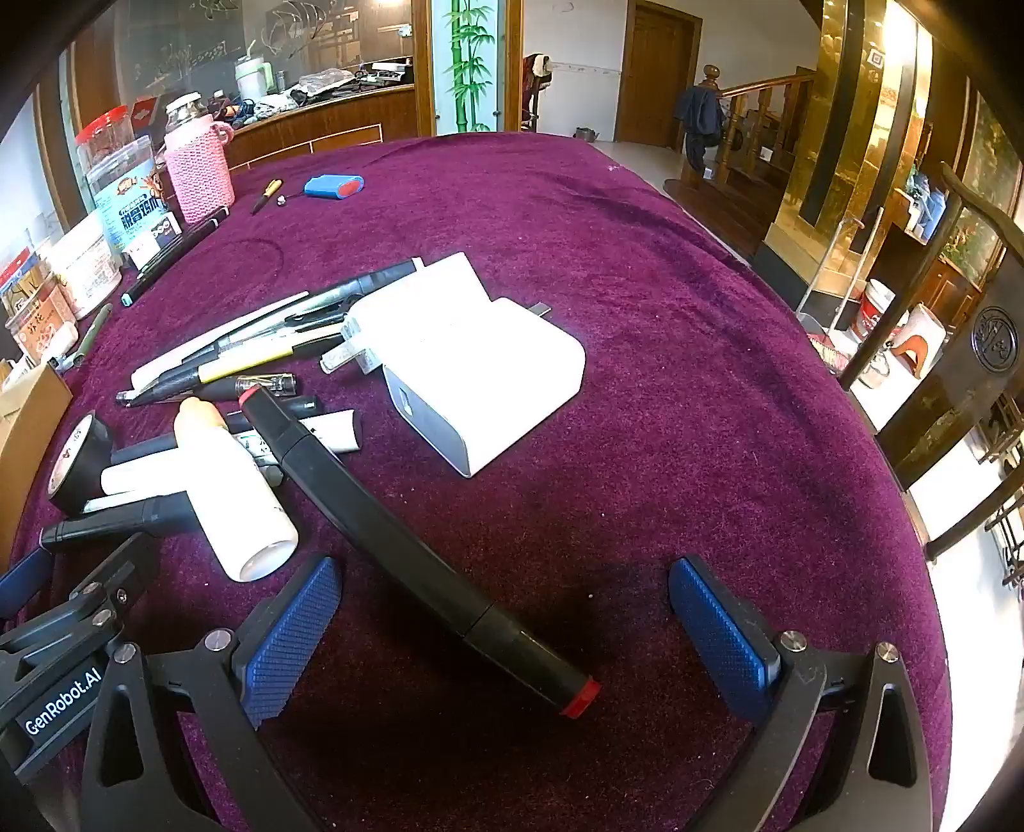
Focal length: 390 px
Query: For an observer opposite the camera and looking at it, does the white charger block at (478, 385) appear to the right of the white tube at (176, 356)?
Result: No.
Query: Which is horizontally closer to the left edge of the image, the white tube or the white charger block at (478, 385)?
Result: The white tube.
